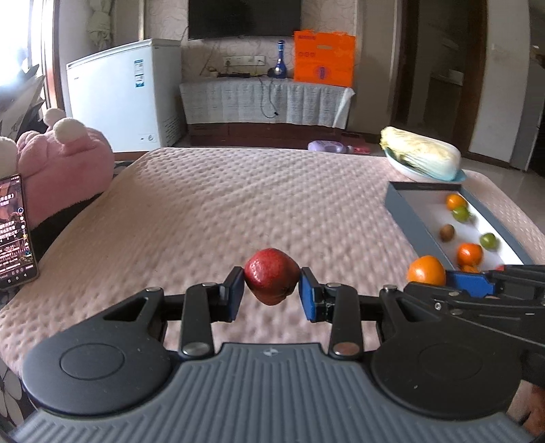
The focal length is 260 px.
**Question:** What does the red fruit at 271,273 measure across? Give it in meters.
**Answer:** 0.029 m

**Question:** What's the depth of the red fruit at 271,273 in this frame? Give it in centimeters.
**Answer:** 13.6 cm

